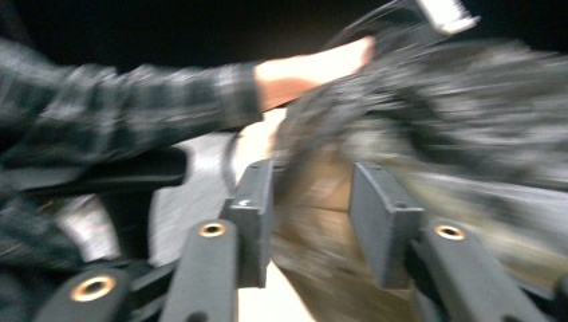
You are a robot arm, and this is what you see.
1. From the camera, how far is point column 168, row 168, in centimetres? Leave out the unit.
42
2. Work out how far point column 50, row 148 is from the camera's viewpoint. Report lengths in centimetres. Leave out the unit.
33
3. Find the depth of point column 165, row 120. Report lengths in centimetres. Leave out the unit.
35
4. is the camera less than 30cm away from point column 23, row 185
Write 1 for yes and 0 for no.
0
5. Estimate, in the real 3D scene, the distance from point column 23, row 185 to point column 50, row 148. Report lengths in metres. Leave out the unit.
0.09
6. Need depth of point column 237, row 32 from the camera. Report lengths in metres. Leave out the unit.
1.06
